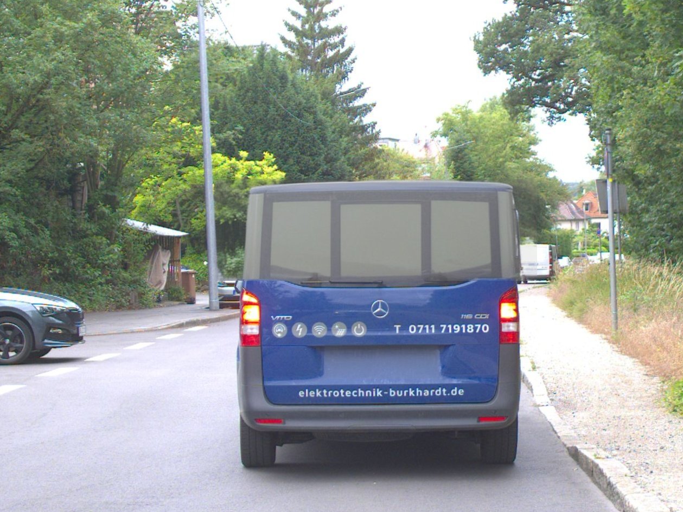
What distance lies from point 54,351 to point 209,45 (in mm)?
19058

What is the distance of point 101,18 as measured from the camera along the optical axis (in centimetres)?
3762

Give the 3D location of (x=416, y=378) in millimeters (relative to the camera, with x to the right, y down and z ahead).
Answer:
(471, 757, 11587)

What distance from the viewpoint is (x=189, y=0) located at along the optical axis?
4270 cm

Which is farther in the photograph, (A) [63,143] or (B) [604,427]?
(A) [63,143]

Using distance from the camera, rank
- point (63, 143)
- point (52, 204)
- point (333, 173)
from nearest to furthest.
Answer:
point (63, 143) → point (52, 204) → point (333, 173)

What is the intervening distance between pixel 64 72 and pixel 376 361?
25541 millimetres

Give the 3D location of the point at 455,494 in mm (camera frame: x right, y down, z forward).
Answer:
(696, 1451, 11337)

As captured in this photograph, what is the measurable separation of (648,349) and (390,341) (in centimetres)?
1183

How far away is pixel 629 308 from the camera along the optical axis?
27.8 m

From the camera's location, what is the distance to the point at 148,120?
3861 centimetres

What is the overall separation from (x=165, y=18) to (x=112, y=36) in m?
5.77

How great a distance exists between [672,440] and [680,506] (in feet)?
13.8

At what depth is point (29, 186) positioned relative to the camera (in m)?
40.0

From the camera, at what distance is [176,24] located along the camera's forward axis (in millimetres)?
41779

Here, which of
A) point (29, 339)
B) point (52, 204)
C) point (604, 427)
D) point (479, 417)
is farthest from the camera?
point (52, 204)

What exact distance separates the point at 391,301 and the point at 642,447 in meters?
3.06

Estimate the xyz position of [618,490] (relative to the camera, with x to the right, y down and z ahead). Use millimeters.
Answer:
(1640, 1382, 10996)

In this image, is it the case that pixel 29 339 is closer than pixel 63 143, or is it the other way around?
pixel 29 339

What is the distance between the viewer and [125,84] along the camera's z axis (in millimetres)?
38451

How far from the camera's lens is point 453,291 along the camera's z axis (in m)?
11.6

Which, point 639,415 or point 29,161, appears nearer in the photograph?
point 639,415

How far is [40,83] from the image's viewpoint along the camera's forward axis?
122ft
